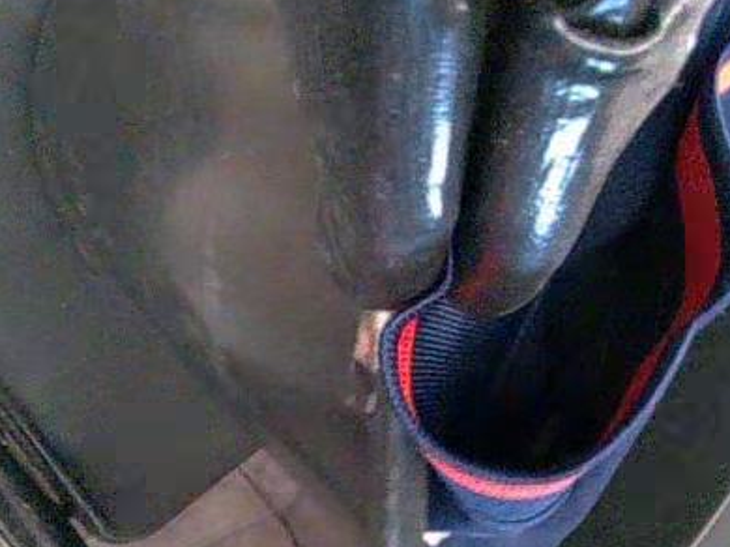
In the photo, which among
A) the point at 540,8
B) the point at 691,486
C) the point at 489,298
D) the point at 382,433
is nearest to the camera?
the point at 540,8

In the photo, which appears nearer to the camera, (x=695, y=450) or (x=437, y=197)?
(x=437, y=197)

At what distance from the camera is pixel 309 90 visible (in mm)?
62

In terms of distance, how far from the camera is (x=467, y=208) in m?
0.07

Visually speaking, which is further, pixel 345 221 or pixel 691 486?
pixel 691 486

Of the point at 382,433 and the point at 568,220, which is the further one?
the point at 382,433

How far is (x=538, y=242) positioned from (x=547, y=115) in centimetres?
1.4

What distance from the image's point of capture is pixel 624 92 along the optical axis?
0.197 ft

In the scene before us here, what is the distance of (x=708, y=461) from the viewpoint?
316 mm

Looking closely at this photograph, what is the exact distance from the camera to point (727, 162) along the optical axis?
5.48 inches

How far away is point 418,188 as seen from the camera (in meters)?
0.07

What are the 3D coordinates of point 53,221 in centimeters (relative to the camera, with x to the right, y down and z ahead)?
(-13.5, -2.2, 33.6)

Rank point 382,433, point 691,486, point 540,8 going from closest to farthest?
point 540,8, point 382,433, point 691,486

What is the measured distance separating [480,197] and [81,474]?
0.34m

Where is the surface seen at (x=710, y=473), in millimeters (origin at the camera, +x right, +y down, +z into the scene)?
(151, 87, 312)

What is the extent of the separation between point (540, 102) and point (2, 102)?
0.31m

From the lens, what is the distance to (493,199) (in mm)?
68

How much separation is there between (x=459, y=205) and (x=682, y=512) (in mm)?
283

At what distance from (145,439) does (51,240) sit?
0.358 ft

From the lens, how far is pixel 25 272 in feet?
1.10

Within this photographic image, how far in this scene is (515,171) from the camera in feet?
0.21

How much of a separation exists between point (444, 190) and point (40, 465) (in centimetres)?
33.3

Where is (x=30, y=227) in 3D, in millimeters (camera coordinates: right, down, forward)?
(-143, -19, 333)
